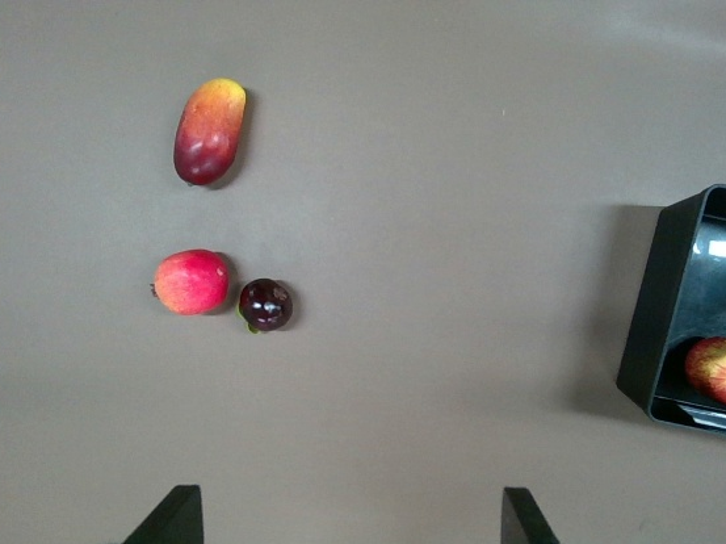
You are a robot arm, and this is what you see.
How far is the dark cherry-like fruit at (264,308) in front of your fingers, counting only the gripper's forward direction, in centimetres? around 40.8 cm
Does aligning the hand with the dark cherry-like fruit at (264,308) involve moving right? no
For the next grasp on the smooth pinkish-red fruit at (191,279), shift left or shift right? left
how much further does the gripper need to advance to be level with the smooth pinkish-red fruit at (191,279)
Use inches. around 15.5 in
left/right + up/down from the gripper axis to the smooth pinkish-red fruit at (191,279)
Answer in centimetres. 19.9 cm to the left, 7.3 cm up
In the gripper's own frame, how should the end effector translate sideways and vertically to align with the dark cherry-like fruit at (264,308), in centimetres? 12.3 cm to the left, 4.1 cm up
